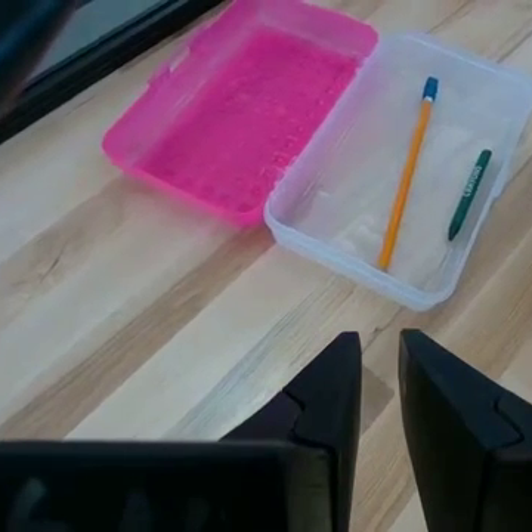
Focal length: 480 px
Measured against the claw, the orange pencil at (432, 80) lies right.
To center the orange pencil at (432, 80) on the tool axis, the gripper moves 0.07 metres to the right and 0.07 metres up.
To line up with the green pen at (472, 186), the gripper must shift right.
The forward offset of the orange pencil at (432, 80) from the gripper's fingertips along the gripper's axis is 0.34 metres.
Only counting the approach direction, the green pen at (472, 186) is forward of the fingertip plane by 0.26 metres.
